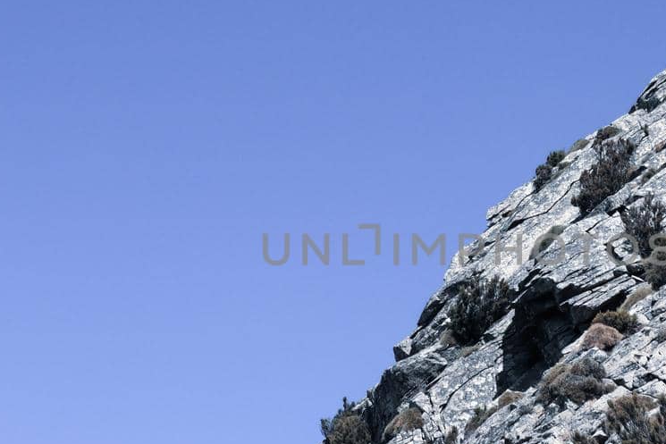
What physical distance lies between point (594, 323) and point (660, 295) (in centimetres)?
187

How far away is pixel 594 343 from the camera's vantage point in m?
28.7

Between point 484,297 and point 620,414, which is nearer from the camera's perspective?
point 620,414

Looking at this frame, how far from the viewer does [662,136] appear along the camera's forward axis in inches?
1542

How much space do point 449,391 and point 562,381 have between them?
25.0 feet

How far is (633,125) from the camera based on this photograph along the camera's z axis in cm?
4262

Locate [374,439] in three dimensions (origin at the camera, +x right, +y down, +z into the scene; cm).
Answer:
(140, 730, 3861)

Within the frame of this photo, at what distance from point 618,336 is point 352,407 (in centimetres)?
1467

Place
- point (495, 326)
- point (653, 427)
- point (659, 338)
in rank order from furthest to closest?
point (495, 326), point (659, 338), point (653, 427)

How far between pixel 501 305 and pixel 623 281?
601cm

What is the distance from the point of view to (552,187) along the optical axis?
139 ft

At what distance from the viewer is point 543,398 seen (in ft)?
92.6

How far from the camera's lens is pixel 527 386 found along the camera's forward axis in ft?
103

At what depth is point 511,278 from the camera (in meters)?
36.5

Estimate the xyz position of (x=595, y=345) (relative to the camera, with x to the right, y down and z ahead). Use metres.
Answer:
(6.67, 3.14, 28.65)

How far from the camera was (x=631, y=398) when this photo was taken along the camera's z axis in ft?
82.1

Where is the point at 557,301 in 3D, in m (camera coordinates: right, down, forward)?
(6.28, 2.23, 31.70)

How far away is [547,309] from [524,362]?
175cm

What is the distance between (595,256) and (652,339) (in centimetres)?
519

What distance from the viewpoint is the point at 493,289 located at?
36.9 metres

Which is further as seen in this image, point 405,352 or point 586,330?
point 405,352

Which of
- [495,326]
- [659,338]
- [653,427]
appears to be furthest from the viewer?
[495,326]

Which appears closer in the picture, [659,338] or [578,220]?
[659,338]
